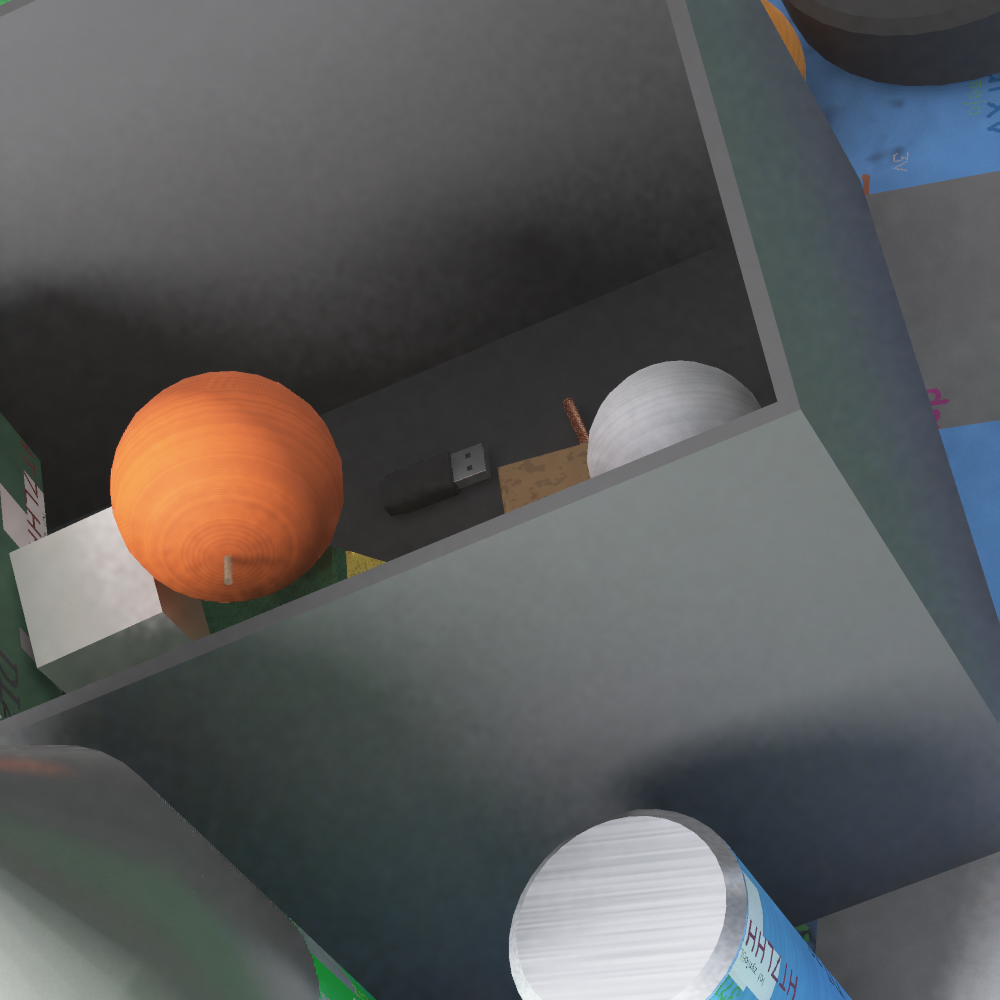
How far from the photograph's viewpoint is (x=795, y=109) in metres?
1.035

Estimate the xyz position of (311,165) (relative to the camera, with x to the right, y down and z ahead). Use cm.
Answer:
(-6.0, -10.6, 107.9)

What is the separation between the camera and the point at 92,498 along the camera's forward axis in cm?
118.8

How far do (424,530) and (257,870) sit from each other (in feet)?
0.744

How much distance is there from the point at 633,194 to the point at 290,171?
11.5 cm

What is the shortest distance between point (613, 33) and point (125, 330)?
0.195m

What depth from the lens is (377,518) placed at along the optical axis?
1137 mm

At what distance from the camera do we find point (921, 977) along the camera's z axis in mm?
964

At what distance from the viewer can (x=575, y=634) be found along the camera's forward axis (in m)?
0.861

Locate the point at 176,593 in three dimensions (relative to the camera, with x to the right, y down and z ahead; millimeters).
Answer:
(-99, 29, 1039)

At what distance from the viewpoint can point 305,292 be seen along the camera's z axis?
112.4 cm

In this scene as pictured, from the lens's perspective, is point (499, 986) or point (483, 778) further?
point (499, 986)

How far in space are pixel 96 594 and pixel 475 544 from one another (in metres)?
0.231

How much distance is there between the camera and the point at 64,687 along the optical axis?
3.395 feet

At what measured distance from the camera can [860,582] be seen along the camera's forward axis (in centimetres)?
86.3

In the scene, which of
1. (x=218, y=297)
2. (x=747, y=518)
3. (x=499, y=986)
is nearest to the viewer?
(x=747, y=518)

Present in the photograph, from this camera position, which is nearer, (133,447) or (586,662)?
(586,662)

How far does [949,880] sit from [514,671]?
0.178 m

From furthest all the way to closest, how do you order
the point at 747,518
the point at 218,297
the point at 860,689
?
the point at 218,297
the point at 860,689
the point at 747,518

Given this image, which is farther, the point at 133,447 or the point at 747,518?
the point at 133,447

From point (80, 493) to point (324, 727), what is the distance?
33.2cm

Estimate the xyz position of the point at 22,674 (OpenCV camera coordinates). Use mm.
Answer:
(-143, 52, 1017)

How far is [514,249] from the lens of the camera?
44.25 inches
